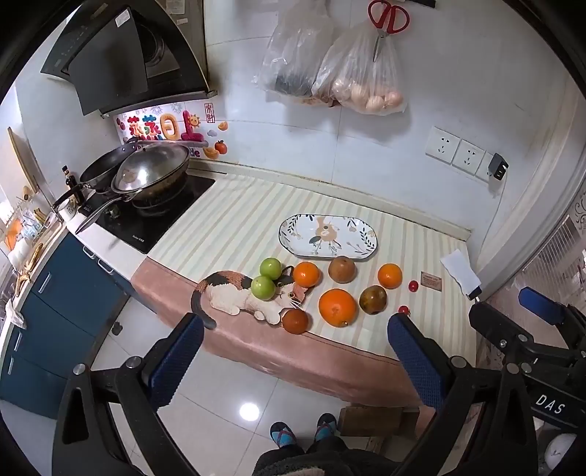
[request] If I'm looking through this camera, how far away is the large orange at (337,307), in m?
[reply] 0.441
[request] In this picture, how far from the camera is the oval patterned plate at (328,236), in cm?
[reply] 64.1
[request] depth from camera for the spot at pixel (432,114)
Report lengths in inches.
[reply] 17.2
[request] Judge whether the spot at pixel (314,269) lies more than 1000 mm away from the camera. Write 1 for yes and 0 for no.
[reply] 0
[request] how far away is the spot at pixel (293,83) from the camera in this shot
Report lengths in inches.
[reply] 16.8
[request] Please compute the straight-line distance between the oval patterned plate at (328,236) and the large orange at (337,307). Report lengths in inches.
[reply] 9.9
